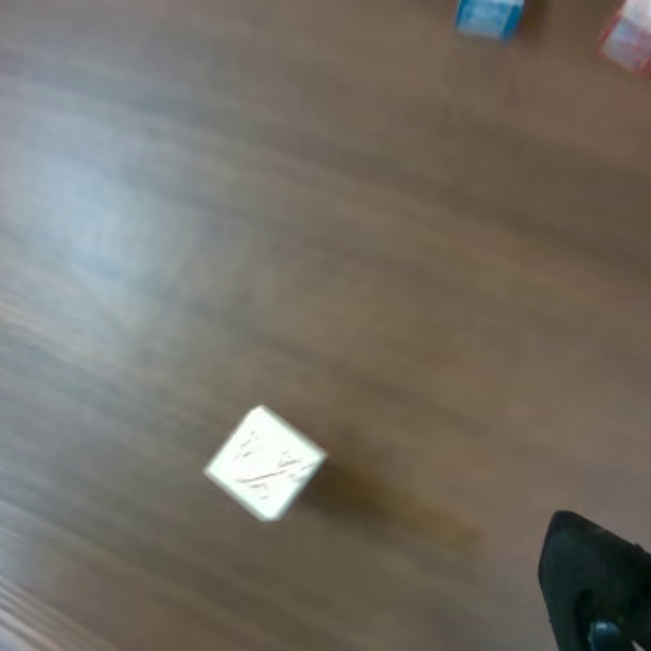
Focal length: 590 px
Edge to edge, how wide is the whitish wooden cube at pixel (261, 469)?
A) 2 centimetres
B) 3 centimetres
B

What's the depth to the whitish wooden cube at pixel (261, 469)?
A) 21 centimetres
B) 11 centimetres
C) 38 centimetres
A

